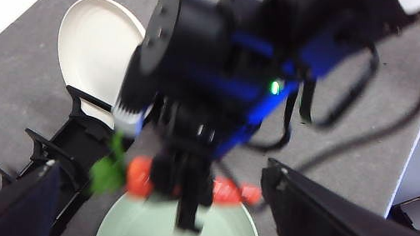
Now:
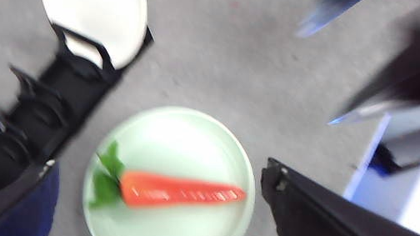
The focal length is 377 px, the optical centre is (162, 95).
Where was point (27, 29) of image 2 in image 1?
[43, 90]
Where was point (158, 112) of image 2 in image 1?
hidden
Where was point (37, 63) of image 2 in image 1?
[52, 125]
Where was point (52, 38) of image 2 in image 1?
[67, 101]
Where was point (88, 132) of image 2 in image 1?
[99, 194]
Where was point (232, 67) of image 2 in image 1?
hidden
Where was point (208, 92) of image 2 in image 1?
hidden
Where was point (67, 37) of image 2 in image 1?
[82, 100]
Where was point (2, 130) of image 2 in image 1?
hidden
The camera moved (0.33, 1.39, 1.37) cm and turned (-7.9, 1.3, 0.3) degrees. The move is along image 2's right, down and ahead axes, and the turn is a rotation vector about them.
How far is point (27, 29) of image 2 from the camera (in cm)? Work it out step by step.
Same point in image 1: (43, 90)
Lens distortion: small
Corrected for the turn = (43, 90) rotated by (7.9, -1.3, -0.3) degrees = (32, 38)
Disparity in y = 38 - 29 = 9 px, too small to triangulate
Depth by eye ≈ 65.8 cm
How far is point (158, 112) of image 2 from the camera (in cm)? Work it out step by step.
Same point in image 1: hidden, so can't triangulate
Depth by eye ≈ 49.5 cm
